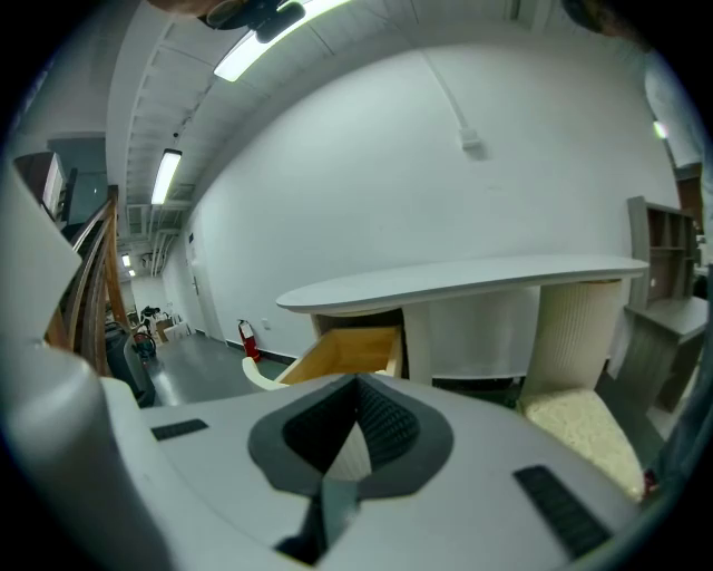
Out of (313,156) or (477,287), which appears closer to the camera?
(477,287)

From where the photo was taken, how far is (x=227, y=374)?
4.422 ft

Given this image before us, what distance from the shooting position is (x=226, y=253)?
5.015ft

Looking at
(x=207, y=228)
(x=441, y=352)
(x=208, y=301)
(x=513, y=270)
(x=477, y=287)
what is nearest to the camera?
(x=477, y=287)

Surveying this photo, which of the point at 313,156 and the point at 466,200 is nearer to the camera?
the point at 466,200

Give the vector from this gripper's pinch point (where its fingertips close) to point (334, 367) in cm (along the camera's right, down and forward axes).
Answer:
(-5.9, 17.8, 34.7)

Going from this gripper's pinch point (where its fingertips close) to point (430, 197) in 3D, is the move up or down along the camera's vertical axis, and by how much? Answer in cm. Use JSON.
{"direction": "up", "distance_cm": 47.5}

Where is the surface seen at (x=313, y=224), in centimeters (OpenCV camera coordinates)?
(-27.6, -39.1, 99.7)

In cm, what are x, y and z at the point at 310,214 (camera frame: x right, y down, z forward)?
(-29.9, -45.8, 99.1)

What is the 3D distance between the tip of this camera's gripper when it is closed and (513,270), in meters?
0.400

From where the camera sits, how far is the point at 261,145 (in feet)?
3.497

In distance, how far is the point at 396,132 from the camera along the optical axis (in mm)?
683

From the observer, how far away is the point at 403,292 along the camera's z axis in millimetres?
280

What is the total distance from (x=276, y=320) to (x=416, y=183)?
1399mm

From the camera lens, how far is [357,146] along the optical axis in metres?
0.782

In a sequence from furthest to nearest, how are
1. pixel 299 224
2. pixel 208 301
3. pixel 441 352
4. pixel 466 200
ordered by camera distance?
1. pixel 208 301
2. pixel 299 224
3. pixel 441 352
4. pixel 466 200

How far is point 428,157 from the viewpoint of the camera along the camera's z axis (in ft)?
2.165

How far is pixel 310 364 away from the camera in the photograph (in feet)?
1.222

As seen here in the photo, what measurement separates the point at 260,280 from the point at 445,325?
141.8cm

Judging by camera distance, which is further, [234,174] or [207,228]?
[207,228]

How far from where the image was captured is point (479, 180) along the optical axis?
59.1 cm

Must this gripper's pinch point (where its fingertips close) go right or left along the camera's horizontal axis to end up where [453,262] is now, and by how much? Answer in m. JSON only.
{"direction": "right", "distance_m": 0.424}

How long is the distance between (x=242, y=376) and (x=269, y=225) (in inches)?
54.73

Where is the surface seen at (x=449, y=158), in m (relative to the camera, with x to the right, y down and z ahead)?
(0.434, -0.606, 0.622)

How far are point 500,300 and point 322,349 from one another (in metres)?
0.805

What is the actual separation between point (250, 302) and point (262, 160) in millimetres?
1294

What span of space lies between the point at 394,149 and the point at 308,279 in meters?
0.921
